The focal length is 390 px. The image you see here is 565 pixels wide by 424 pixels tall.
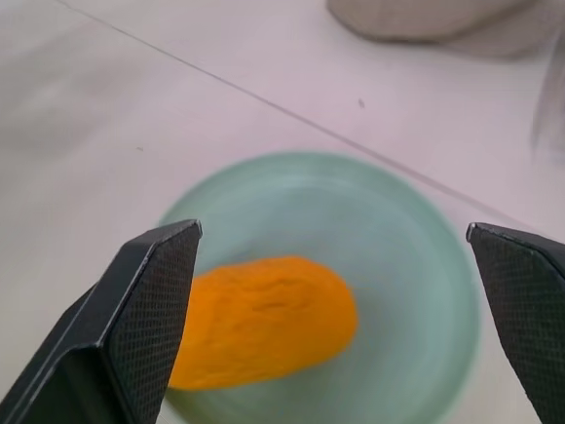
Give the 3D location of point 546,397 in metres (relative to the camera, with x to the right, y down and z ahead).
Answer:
(0.049, 0.035, 0.071)

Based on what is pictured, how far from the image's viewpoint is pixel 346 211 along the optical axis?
0.259 meters

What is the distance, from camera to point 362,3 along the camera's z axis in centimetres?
39.3

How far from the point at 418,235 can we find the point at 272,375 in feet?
0.434

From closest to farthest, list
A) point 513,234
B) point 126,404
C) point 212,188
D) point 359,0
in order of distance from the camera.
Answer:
point 126,404
point 513,234
point 212,188
point 359,0

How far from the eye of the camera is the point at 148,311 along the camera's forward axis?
0.227ft

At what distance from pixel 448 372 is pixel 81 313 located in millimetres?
185

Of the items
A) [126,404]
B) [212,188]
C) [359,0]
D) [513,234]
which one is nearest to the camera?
[126,404]

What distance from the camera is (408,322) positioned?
21.3 centimetres

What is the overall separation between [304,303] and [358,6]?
0.347 m

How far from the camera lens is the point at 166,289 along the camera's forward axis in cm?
7.7

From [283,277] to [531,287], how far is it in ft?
0.360

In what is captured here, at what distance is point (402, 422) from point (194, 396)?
0.100 m

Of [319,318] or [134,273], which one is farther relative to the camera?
[319,318]

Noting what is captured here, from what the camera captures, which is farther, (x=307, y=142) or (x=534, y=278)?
(x=307, y=142)

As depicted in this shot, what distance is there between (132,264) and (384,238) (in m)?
0.200

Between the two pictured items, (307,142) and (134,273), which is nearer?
(134,273)

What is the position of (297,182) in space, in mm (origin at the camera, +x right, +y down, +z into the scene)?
(11, -21, 272)

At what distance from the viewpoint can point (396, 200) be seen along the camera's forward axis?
25.8cm

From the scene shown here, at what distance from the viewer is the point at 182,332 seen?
0.283 ft

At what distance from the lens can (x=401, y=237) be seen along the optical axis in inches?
9.67

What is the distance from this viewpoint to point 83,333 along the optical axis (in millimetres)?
57

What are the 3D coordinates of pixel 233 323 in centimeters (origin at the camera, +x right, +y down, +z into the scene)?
(-2.0, 4.6, 16.0)
